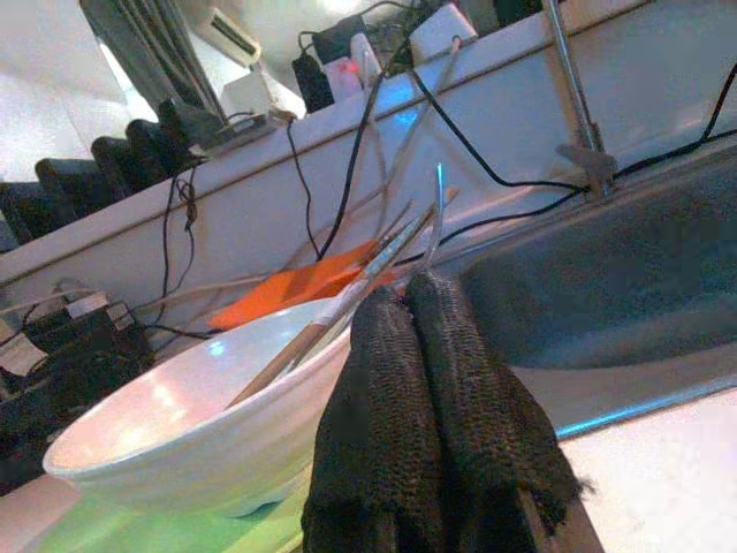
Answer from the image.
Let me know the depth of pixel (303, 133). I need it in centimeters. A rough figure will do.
approximately 61 cm
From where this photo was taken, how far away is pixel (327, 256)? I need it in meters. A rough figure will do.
approximately 0.65 m
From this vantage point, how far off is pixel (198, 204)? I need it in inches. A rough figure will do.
approximately 26 in
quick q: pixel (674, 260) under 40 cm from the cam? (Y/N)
N
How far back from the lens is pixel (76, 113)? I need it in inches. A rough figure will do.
approximately 42 in
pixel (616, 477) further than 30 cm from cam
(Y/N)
N
